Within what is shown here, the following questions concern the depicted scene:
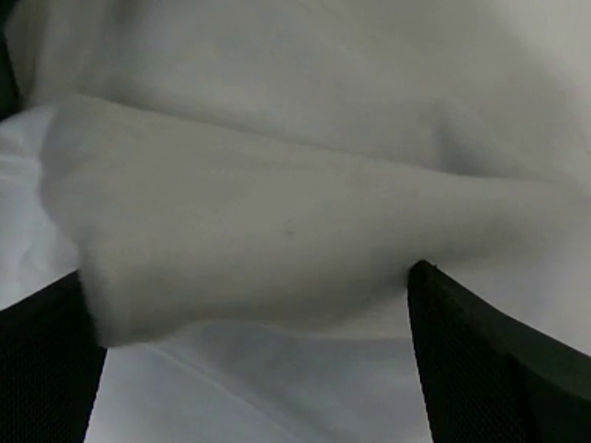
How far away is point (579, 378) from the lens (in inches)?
3.10

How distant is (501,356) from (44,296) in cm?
8.1

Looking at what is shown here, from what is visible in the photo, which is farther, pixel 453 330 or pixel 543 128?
pixel 543 128

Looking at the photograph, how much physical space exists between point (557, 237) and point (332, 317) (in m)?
0.08

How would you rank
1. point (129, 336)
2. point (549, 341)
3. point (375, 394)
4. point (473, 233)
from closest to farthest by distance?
point (549, 341) → point (129, 336) → point (473, 233) → point (375, 394)

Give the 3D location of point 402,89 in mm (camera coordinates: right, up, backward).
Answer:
(32, 39, -180)

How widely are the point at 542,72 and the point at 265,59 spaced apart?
0.08 meters

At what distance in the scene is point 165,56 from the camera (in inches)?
7.14

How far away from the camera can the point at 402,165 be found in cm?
17.4

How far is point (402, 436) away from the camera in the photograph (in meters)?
0.20

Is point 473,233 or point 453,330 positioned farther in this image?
point 473,233

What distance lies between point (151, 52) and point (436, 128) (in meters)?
0.09

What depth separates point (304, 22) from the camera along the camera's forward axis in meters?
0.17

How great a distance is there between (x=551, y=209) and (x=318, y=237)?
0.278 feet

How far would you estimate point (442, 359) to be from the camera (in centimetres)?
11.8

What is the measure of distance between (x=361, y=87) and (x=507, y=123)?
4.8 centimetres

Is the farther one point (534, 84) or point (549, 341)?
point (534, 84)

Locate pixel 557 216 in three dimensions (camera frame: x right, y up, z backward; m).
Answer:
(0.082, 0.002, -0.193)

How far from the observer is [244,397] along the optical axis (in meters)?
0.20

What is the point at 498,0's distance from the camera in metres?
0.18

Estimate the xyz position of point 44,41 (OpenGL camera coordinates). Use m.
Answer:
(-0.074, 0.053, -0.175)

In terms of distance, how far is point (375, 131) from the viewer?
0.596 feet

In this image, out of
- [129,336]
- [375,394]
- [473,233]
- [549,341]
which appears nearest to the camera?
[549,341]
